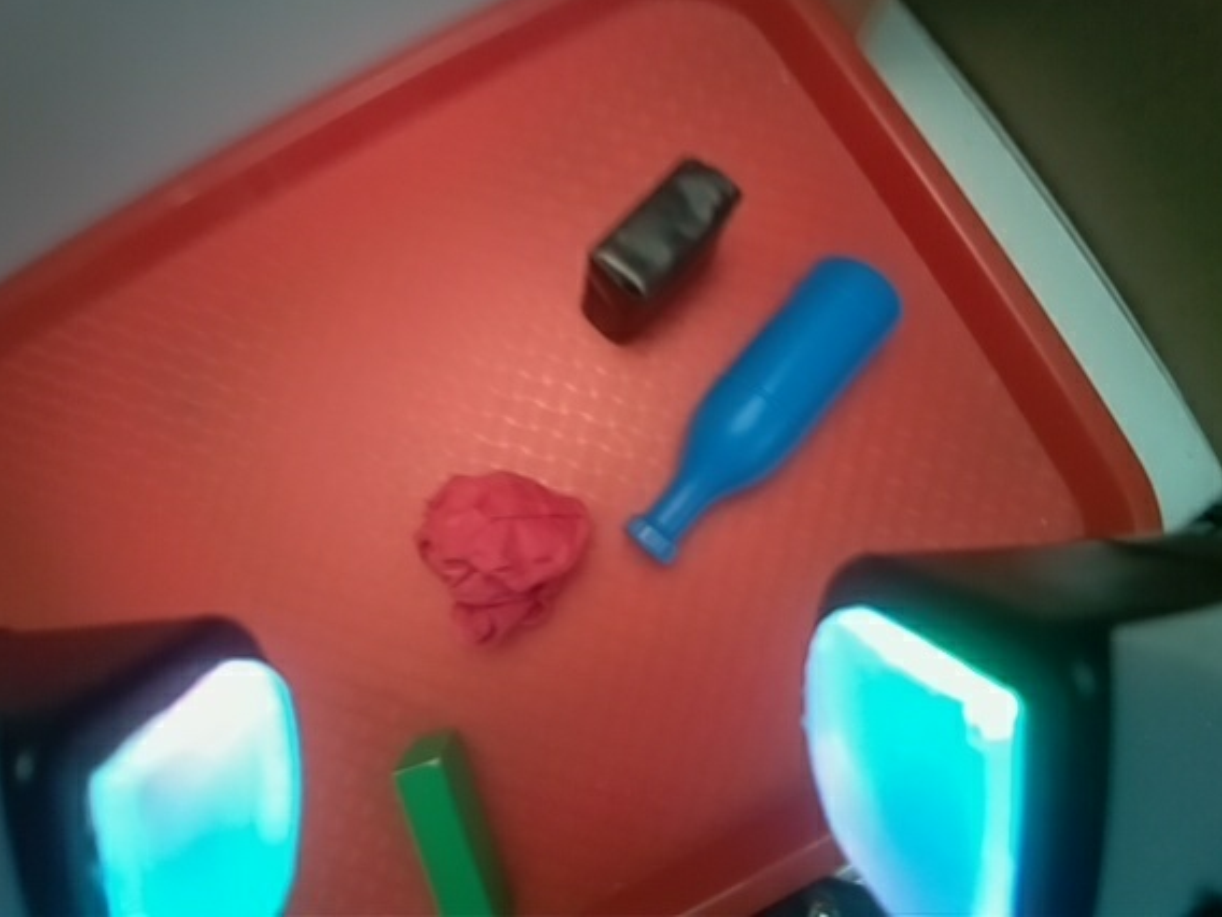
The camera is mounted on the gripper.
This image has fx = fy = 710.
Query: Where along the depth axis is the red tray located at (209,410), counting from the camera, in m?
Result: 0.25 m, roughly.
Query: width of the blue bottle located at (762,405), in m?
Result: About 0.03 m.
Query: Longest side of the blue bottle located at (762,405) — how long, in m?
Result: Approximately 0.11 m.
